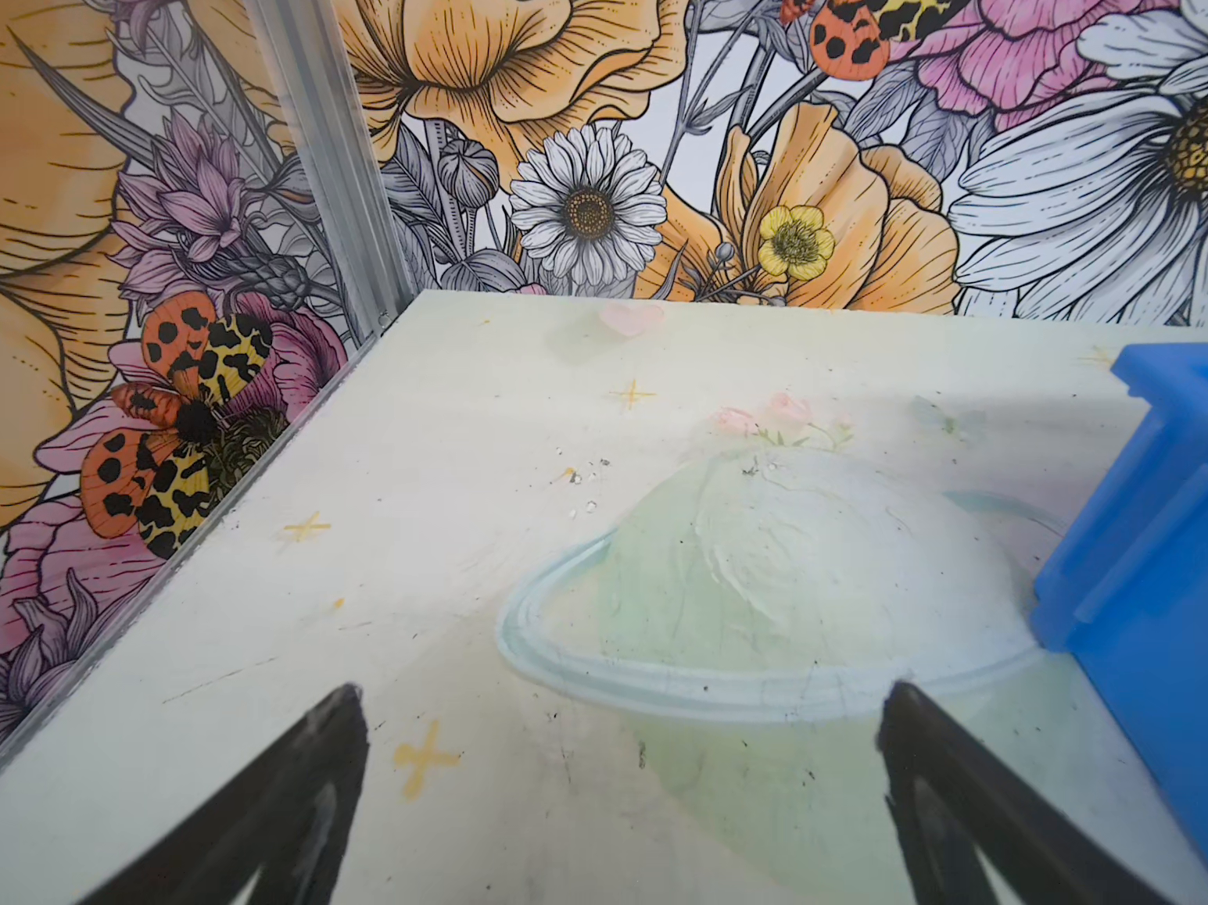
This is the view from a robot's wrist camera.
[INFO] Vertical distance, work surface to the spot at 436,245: 2.8 cm
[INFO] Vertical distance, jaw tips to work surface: 11.0 cm
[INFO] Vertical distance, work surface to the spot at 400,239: 3.2 cm
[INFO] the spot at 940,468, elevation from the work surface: 0.0 cm
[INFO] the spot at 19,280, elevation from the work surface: 11.1 cm
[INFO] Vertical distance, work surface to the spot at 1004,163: 10.0 cm
